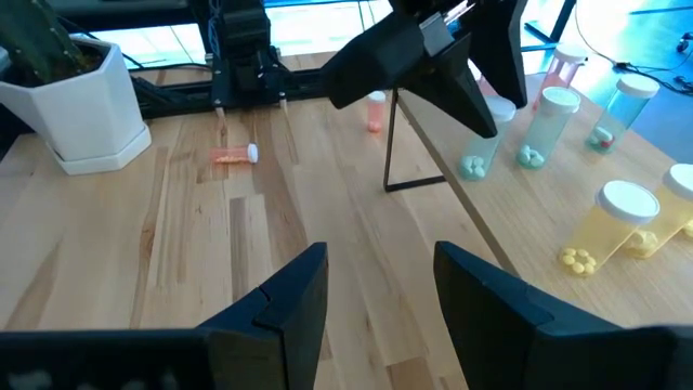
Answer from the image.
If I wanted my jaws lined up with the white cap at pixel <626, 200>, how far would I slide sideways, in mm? Right by 132 millimeters.
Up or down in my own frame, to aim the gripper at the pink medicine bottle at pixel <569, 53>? Up.
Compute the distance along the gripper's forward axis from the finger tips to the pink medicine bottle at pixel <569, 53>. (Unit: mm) ~238 millimeters.
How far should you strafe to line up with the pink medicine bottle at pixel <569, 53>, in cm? Right by 18.1 centimeters.
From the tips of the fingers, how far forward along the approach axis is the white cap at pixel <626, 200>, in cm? ~7.4 centimeters.
